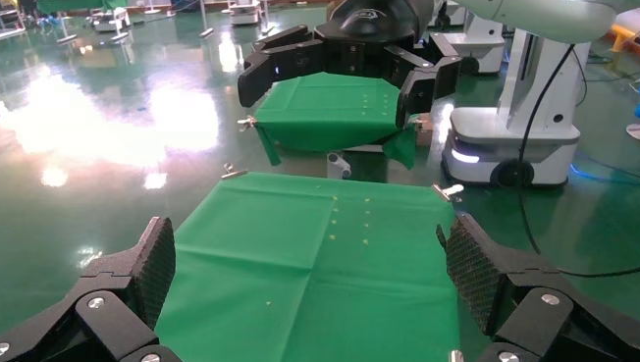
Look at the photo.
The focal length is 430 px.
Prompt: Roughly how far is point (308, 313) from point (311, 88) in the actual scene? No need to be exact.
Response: ~1.1 meters

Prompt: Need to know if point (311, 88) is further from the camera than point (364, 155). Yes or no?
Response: no

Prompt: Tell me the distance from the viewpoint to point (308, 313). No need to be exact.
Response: ~0.7 meters

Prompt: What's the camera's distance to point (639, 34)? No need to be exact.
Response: ~4.2 meters

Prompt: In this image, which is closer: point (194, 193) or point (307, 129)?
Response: point (307, 129)

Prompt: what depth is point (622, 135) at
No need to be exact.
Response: ~2.6 meters

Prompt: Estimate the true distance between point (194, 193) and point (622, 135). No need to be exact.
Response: ~2.4 meters

